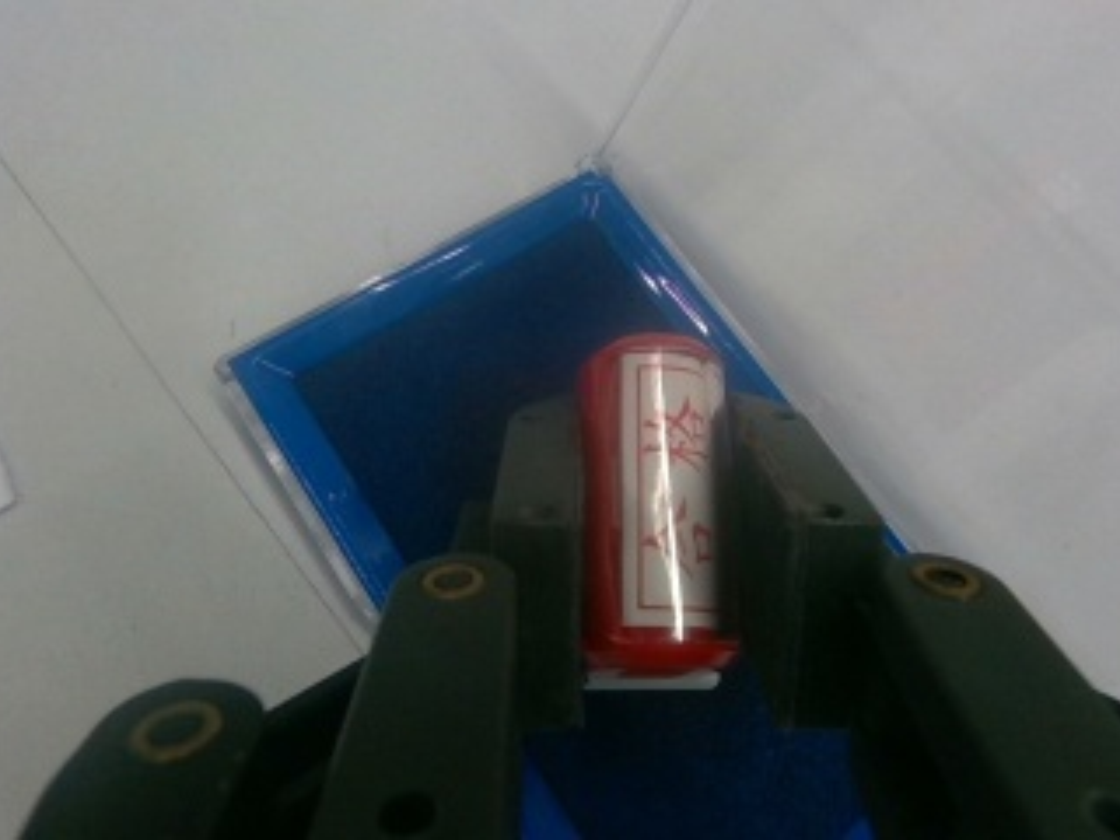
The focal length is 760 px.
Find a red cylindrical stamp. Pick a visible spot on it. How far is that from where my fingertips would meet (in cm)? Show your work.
Where the fingertips would meet: at (643, 463), depth ≈ 11.2 cm
Red cylindrical stamp: at (652, 376), depth ≈ 9.4 cm
Forward = object depth − fingertip depth = 9.4 − 11.2 = -1.8 cm
Right of the fingertips ≈ 0.0 cm
Down from the fingertips ≈ -1.2 cm
Total distance = √(forward² + right² + down²) = √((-1.8)² + 0.0² + (-1.2)²) = 2.2 cm
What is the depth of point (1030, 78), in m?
0.20
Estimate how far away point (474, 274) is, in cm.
14.7
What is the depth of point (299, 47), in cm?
18.0
